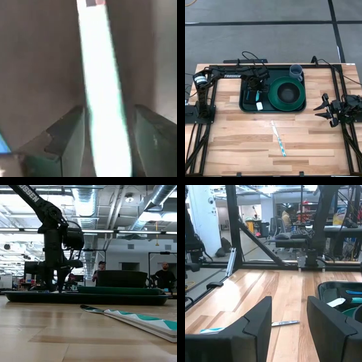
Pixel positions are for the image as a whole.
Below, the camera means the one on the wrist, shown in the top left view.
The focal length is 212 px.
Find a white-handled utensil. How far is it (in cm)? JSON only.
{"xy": [100, 94], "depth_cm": 11.4}
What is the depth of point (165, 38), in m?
0.116
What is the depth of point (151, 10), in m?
0.110
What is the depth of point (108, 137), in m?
0.123
